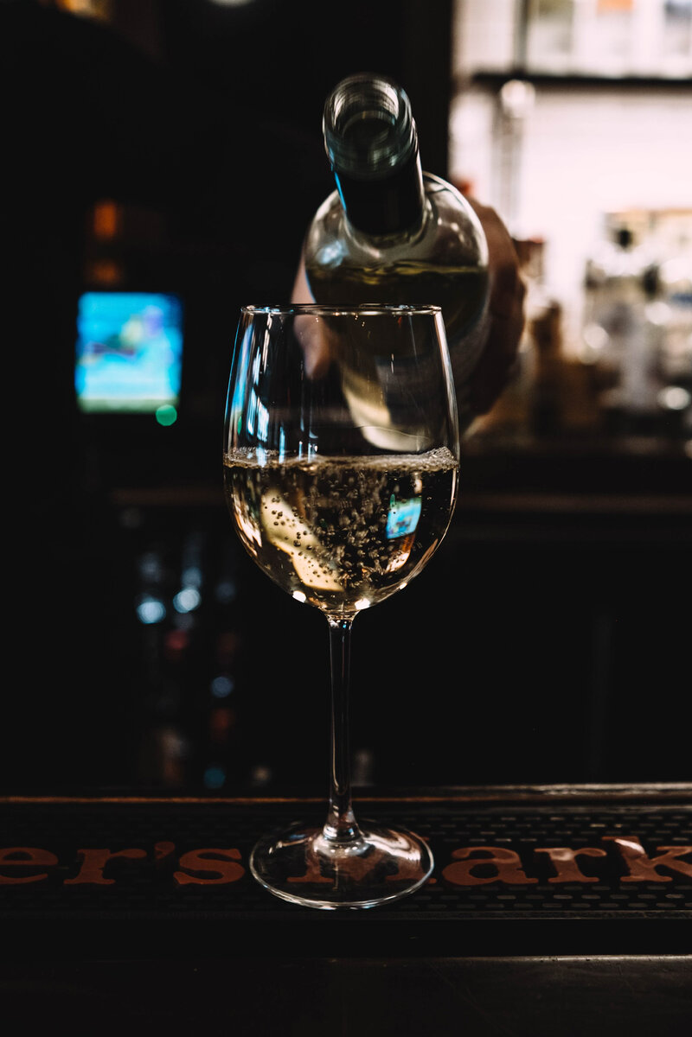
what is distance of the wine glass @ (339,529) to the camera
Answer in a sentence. The photo places the wine glass @ (339,529) at a depth of 59.0 cm.
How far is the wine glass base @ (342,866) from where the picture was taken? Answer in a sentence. The camera sees the wine glass base @ (342,866) at a depth of 58.6 cm.
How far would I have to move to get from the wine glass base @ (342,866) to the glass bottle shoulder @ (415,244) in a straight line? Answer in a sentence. From the wine glass base @ (342,866) to the glass bottle shoulder @ (415,244) it is 25.4 cm.
